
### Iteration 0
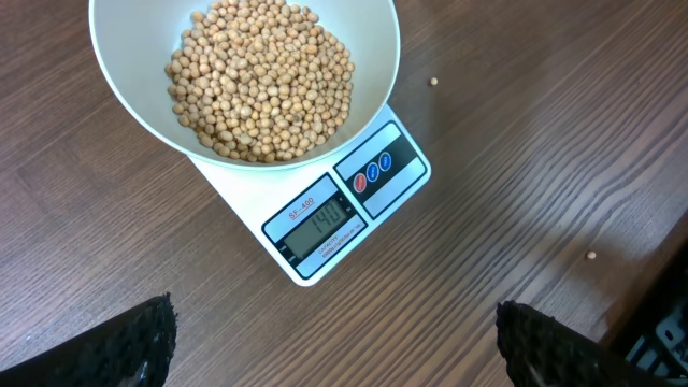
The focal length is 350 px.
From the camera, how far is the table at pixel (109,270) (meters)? about 0.252 m
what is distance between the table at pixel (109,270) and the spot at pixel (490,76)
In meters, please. about 0.375 m
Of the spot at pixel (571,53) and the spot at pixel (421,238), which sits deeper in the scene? the spot at pixel (571,53)

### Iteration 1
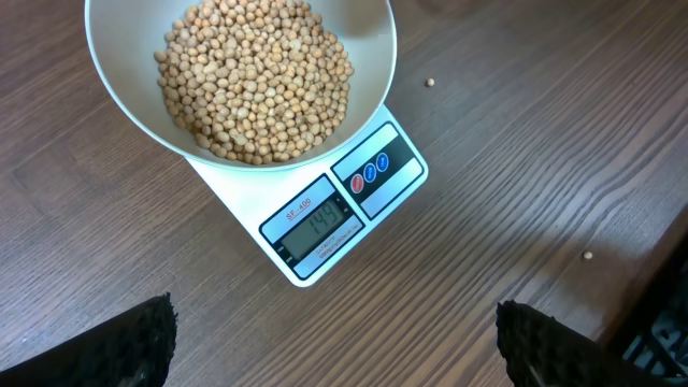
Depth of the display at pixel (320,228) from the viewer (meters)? about 0.275 m
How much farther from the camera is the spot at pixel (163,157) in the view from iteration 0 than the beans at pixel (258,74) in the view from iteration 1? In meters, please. 0.036 m
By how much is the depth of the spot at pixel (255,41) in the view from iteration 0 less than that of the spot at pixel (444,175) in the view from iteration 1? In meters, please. 0.086 m
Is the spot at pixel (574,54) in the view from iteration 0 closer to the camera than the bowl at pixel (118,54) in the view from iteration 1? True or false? false
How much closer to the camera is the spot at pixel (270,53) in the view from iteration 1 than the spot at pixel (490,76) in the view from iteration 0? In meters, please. 0.106 m
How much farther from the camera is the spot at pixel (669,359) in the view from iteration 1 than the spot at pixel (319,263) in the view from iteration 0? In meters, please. 0.054 m
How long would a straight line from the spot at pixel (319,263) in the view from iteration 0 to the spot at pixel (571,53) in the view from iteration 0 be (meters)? about 0.354 m
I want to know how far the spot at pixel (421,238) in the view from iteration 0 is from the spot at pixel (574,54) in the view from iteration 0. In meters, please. about 0.273 m
